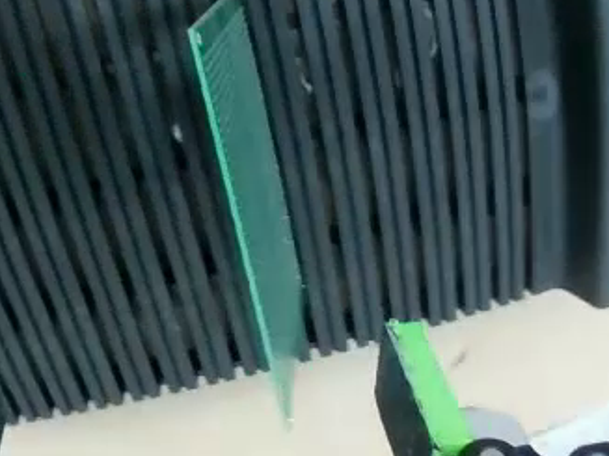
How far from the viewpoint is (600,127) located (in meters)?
0.228

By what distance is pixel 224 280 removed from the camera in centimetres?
24.9

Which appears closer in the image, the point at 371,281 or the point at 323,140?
the point at 323,140

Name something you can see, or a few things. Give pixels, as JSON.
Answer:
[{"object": "thin green BCB", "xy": [248, 183]}]

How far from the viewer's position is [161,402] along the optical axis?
29.2 cm

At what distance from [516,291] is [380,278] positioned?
0.061m

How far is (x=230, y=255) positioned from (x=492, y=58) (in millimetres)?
119

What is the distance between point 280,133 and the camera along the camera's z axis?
0.748 ft

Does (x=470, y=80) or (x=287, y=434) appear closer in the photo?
(x=470, y=80)

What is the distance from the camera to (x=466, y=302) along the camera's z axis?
10.84 inches

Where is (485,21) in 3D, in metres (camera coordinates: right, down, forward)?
(0.065, -0.071, 0.224)

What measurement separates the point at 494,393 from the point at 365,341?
0.332ft

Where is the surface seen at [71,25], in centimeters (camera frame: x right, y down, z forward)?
(-7.5, -6.6, 20.2)

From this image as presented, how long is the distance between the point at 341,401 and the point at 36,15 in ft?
0.706

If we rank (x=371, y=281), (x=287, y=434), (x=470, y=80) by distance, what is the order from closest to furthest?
(x=470, y=80)
(x=371, y=281)
(x=287, y=434)

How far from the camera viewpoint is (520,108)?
24.2 centimetres

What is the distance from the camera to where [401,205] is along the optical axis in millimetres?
248

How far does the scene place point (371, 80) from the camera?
0.229m
